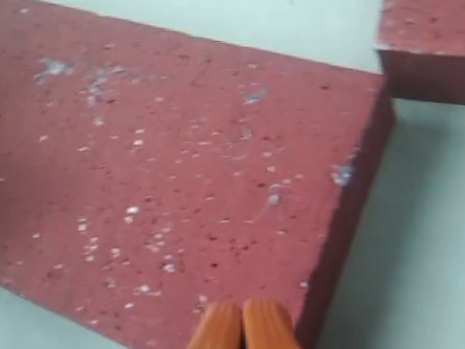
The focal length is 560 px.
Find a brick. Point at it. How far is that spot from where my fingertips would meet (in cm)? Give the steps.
Where the fingertips would meet: at (244, 342), depth ≈ 12.0 cm
Brick: at (129, 172), depth ≈ 22.4 cm
Forward = object depth − fingertip depth = 22.4 − 12.0 = 10.4 cm
Right of the fingertips ≈ -4.7 cm
Down from the fingertips ≈ -4.0 cm
Total distance = √(forward² + right² + down²) = √(10.4² + (-4.7)² + (-4.0)²) = 12.1 cm
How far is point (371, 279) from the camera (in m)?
0.224
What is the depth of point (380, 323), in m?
0.220
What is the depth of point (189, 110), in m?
0.220
